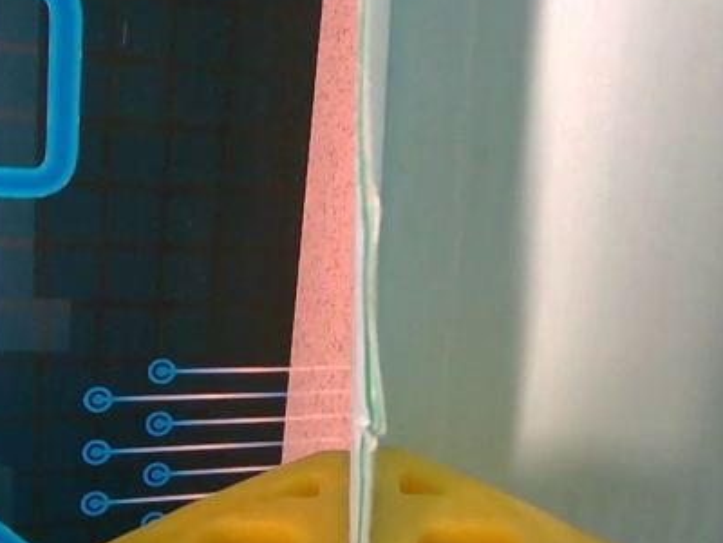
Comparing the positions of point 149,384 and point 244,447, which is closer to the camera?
point 149,384

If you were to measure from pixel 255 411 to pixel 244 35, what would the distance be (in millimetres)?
249

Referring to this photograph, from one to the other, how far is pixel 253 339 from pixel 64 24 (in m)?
0.226

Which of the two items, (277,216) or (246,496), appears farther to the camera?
(277,216)

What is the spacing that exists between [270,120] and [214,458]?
0.232 m

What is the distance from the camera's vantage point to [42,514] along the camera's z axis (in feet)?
1.511

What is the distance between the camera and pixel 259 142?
0.441 metres

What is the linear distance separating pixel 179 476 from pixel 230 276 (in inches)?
5.66

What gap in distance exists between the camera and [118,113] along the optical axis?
0.411 metres

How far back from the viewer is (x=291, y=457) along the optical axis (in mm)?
480

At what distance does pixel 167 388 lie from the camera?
0.465 m

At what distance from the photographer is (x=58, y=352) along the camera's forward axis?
0.436 m

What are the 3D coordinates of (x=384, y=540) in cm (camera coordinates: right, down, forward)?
(0.2, 2.6, 6.9)

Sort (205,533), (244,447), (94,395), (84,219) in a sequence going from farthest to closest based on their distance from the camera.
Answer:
(244,447), (94,395), (84,219), (205,533)

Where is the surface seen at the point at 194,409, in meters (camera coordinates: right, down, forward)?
(-0.112, 0.092, 0.474)

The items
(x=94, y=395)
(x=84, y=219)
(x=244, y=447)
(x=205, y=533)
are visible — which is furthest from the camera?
(x=244, y=447)

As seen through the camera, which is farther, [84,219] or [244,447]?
[244,447]

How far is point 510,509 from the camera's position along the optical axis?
0.246 ft

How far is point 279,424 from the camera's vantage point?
0.496 metres

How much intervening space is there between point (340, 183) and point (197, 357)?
16.1 centimetres

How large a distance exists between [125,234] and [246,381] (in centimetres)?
12.8

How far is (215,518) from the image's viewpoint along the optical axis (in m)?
0.072

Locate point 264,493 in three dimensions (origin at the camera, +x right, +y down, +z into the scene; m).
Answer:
(-0.011, 0.024, 0.078)
